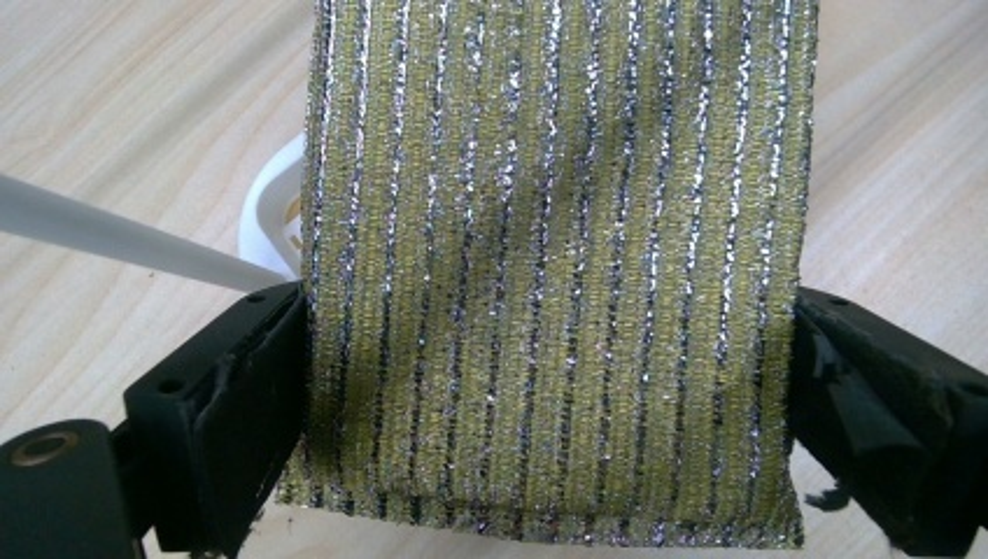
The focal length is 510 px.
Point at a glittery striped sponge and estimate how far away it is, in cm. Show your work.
Pixel: (558, 152)
Endpoints: (303, 260), (795, 274)
Apparent span = sqrt((795 - 303)**2 + (274 - 260)**2) = 492 px
Actual span ~ 7.7 cm
Depth = focal length * actual span / apparent span = 510 * 7.7 / 492 = 8.0 cm
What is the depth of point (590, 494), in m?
0.078
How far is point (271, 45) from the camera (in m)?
0.185
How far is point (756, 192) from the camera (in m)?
0.076
